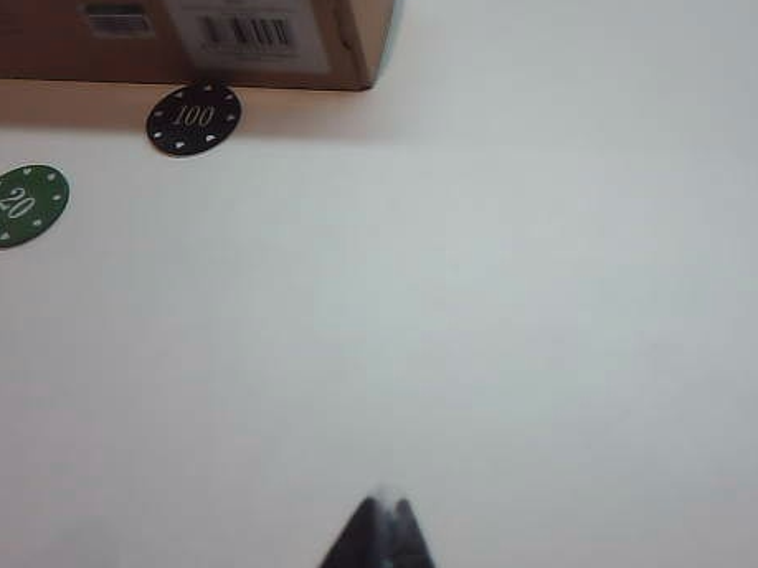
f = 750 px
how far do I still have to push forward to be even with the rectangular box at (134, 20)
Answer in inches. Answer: 9.1 inches
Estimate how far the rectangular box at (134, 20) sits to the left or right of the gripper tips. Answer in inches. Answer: Left 4.9 inches
